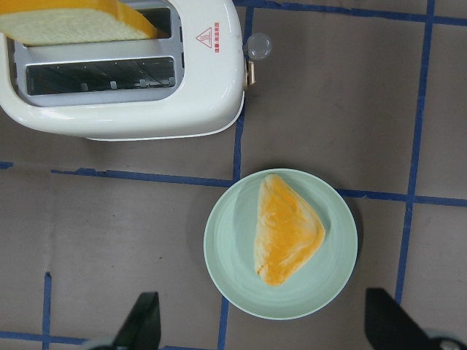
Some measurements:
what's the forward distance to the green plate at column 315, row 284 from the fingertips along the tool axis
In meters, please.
0.285 m

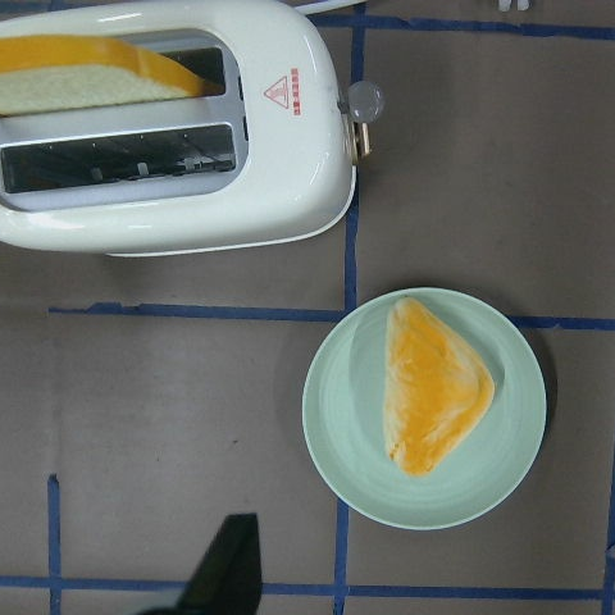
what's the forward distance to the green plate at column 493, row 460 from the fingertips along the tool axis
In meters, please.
0.334 m

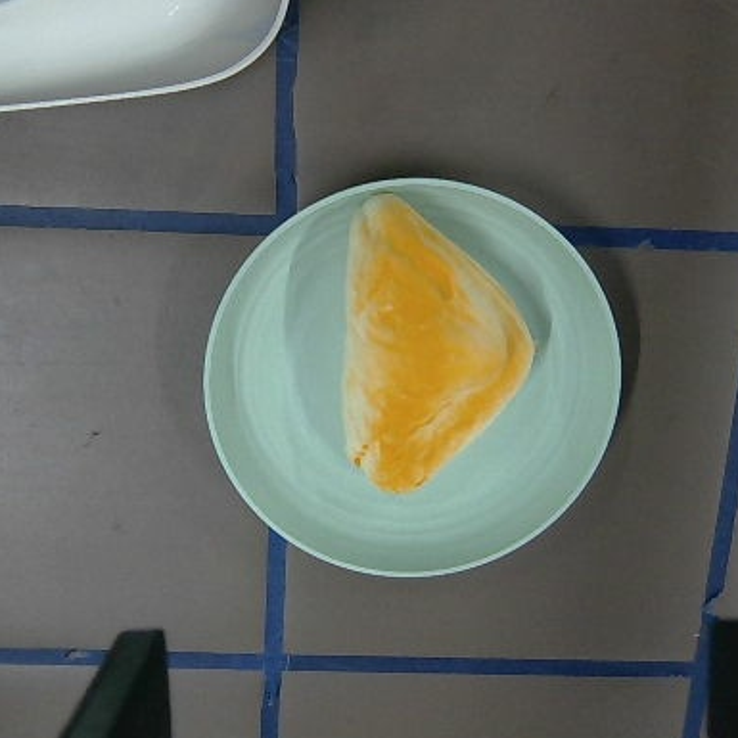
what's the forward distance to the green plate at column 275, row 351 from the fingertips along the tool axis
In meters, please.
0.277 m

